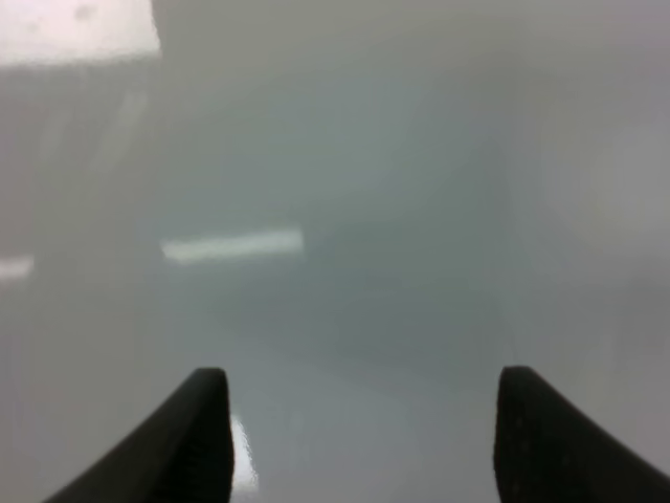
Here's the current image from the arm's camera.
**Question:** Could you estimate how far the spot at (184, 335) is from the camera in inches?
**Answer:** 11.0 inches.

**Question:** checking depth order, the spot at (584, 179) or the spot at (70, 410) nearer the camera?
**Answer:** The spot at (70, 410).

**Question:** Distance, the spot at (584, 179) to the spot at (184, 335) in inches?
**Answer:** 7.8 inches.

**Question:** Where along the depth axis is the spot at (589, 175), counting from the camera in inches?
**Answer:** 12.1 inches.

